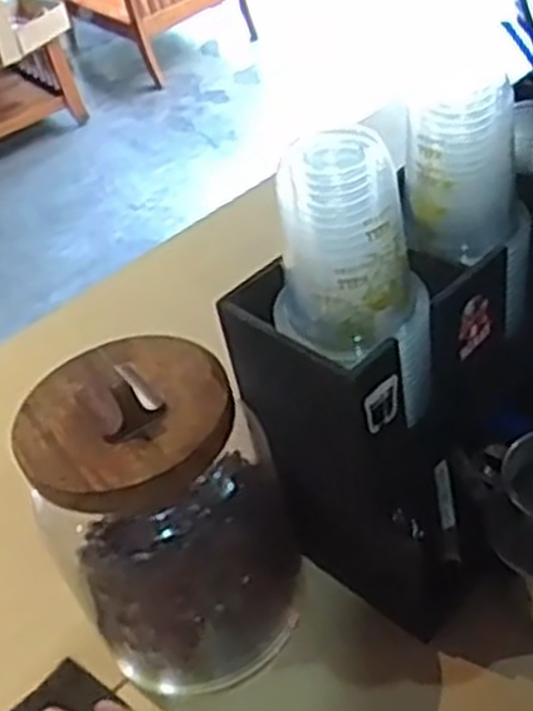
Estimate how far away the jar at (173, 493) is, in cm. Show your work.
Edges: (87, 350), (236, 683)
True span ≈ 23.7 cm
Span in pixels = sqrt((236 - 87)^2 + (683 - 350)^2) = 365 px
Focal length ≈ 910 px
Distance from the camera = focal length * true span / span in pixels = 910 * 23.7 / 365 = 59.1 cm
